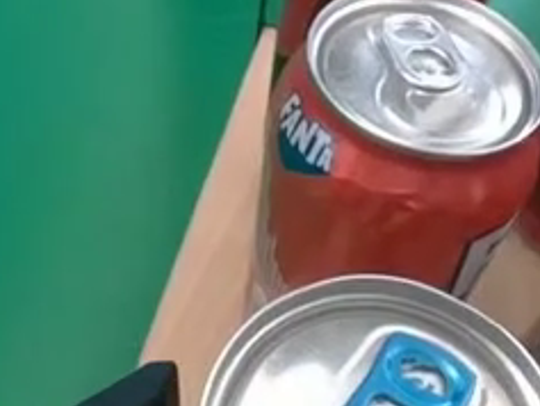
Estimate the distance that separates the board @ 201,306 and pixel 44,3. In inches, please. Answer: 9.4 in
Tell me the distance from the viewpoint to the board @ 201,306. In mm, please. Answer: 261 mm
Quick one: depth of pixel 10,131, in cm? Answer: 36.1 cm
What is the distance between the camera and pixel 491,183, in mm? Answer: 156 mm
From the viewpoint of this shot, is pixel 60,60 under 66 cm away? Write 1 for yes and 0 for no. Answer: 1
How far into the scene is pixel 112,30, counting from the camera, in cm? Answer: 41.5 cm
